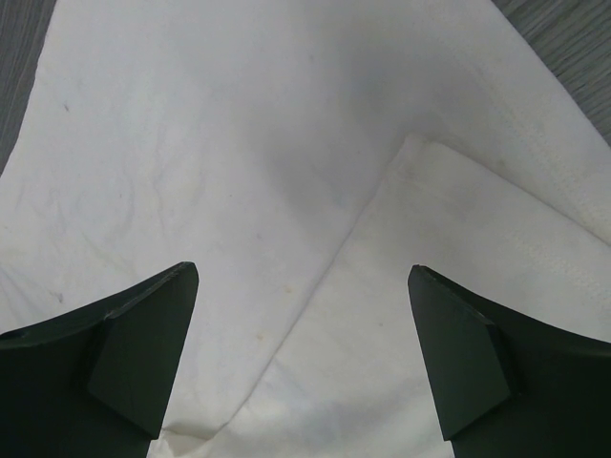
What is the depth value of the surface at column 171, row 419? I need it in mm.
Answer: The depth is 353 millimeters.
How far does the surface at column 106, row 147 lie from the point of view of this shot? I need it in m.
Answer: Close to 0.267 meters.
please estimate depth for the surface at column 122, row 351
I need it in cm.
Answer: Roughly 9.1 centimeters from the viewpoint.
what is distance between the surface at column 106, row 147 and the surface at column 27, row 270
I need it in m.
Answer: About 0.217 meters, straight-line.
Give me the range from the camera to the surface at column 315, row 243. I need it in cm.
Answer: Maybe 21.1 centimeters.
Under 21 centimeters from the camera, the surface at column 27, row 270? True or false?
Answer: False.
